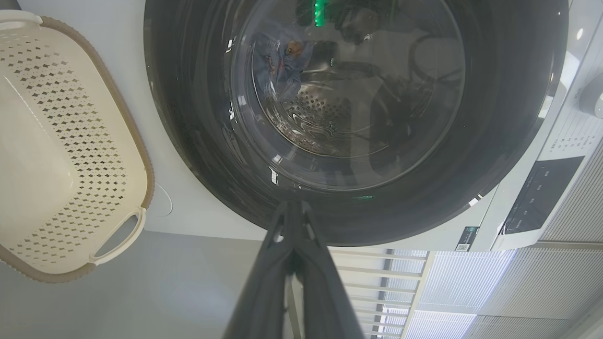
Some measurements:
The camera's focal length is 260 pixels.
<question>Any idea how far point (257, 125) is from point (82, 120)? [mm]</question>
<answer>They're about 273 mm apart.</answer>
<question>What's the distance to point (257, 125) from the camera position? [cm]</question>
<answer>37.6 cm.</answer>
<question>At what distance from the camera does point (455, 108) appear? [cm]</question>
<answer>30.4 cm.</answer>
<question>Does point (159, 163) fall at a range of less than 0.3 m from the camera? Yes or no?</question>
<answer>No.</answer>
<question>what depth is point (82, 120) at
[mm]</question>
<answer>Depth: 381 mm.</answer>
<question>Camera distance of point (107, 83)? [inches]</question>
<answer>Approximately 13.8 in.</answer>
